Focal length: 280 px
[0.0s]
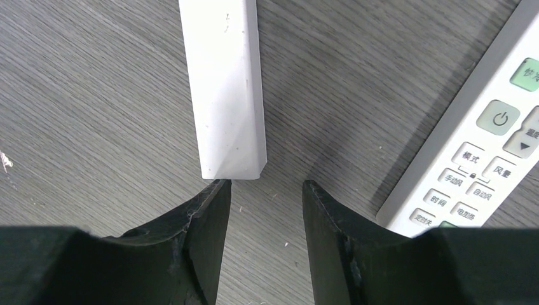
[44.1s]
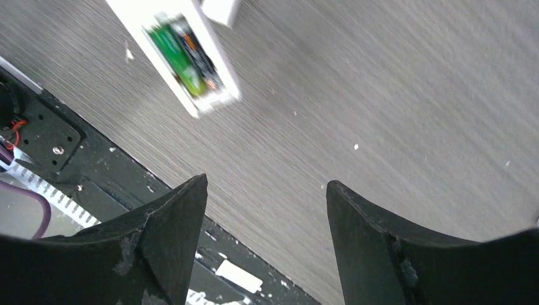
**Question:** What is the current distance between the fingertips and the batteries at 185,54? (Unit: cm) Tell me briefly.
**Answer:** Approximately 8.2 cm.

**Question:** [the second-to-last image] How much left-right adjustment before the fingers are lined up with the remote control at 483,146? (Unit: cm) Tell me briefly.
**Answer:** Maybe 9.1 cm right.

